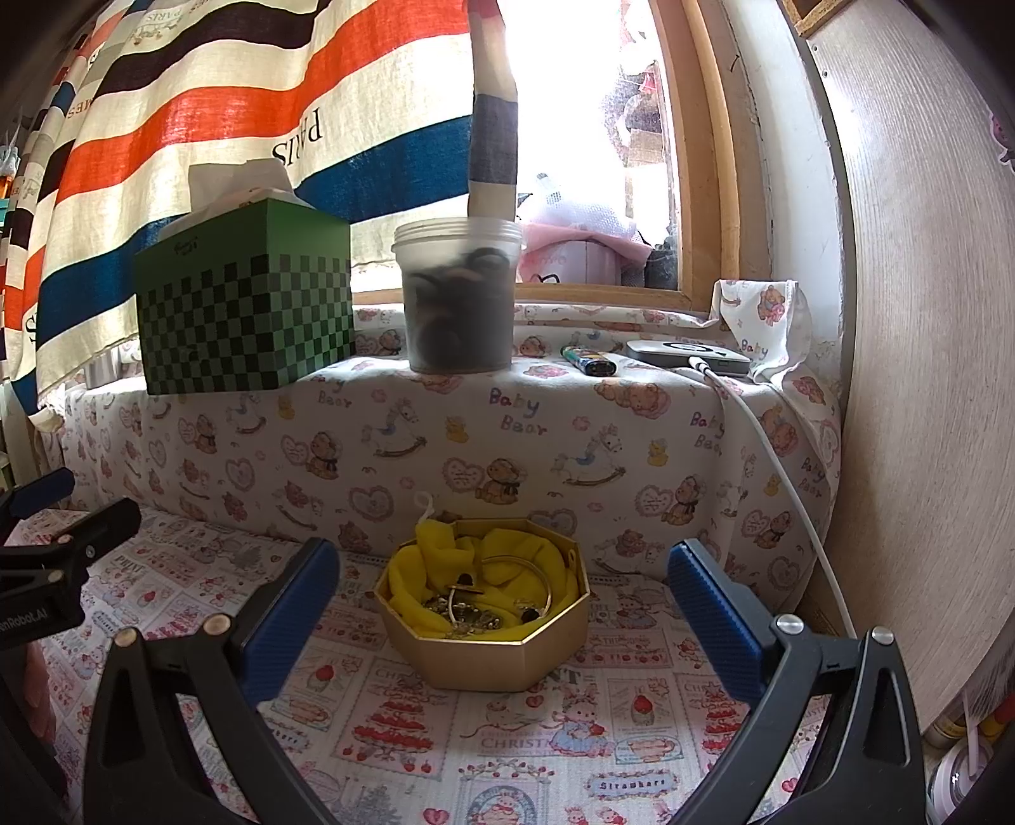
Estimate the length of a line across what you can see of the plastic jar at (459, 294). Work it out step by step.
Physical span ≈ 7.5 cm
Endpoints: (403, 297), (513, 293)
Apparent span = sqrt((513 - 403)^2 + (297 - 293)^2) = 110 px
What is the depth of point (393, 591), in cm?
20.3
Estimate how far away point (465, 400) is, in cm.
23.9
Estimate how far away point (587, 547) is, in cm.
27.1
